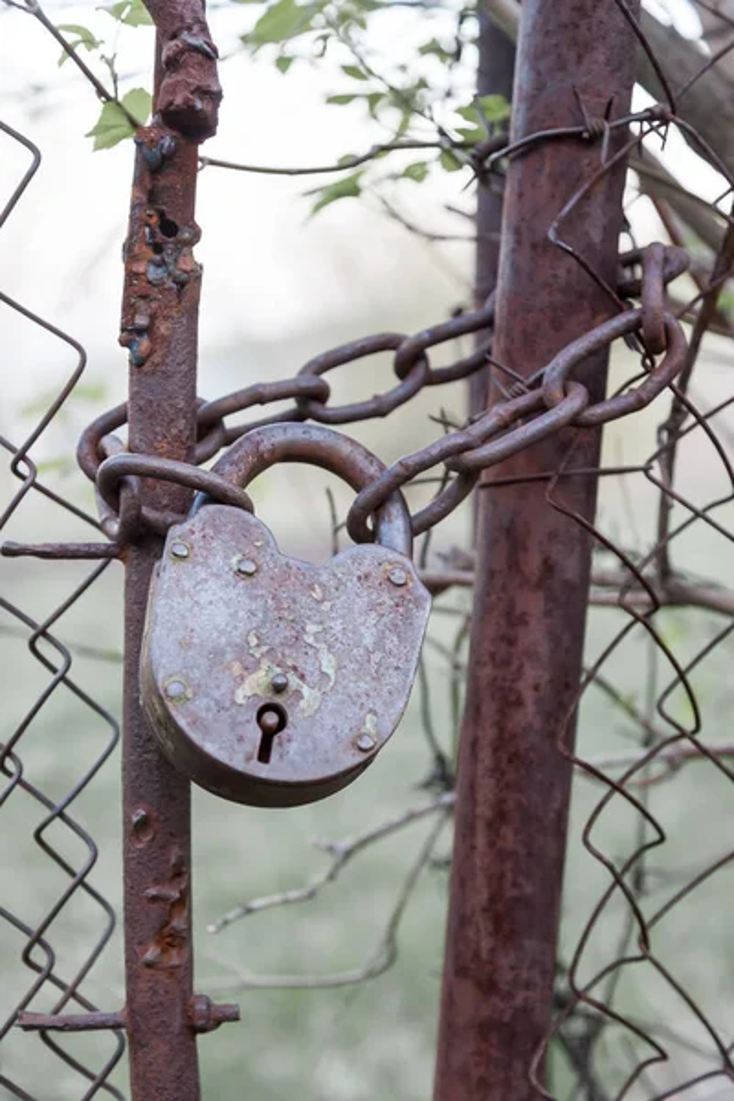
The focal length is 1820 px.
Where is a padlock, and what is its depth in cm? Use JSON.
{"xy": [281, 637], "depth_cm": 46.1}
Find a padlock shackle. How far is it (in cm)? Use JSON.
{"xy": [323, 457], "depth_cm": 49.4}
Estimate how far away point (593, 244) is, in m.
0.578
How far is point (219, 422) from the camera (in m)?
0.531
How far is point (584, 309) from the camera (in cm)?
58.4
